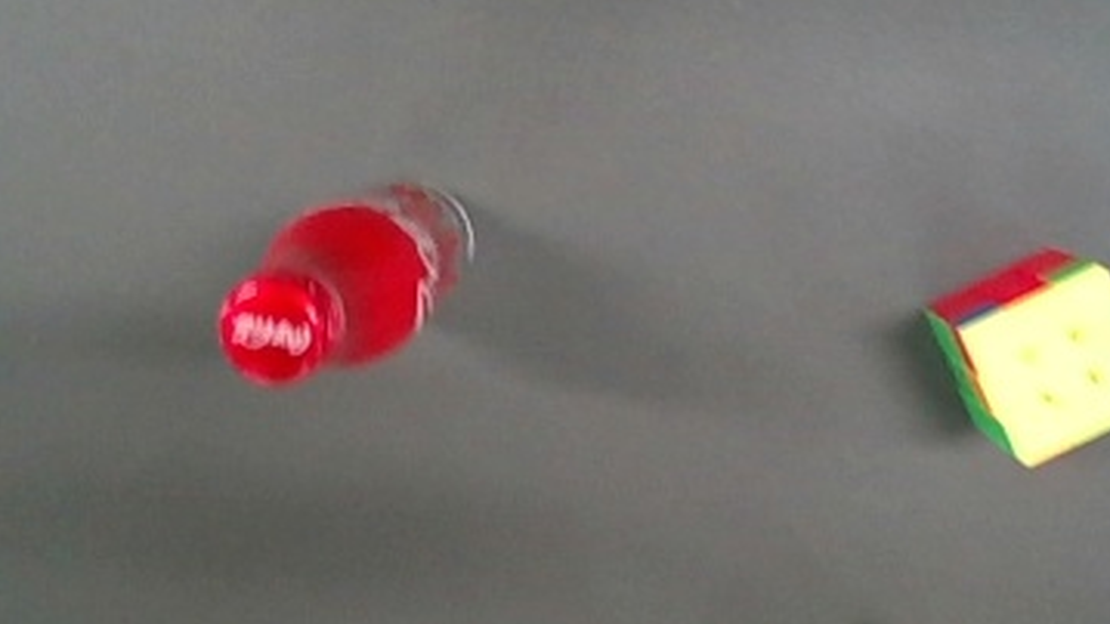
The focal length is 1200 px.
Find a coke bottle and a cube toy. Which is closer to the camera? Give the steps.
Coke bottle: pixel (350, 282), depth ≈ 32.3 cm
Cube toy: pixel (1037, 338), depth ≈ 42.8 cm
Compare the depths: 32.3 < 42.8
Closer to the camera: coke bottle
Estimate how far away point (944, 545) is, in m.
0.494
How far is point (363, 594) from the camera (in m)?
0.500
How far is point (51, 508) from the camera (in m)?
0.494
